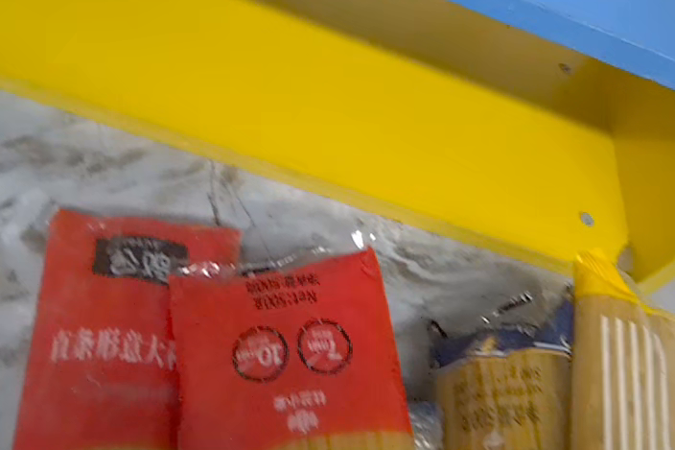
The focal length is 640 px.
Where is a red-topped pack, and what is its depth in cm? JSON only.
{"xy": [280, 335], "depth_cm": 24.7}
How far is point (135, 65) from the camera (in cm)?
35.1
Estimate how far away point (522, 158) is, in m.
0.407
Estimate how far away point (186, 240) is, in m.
0.288
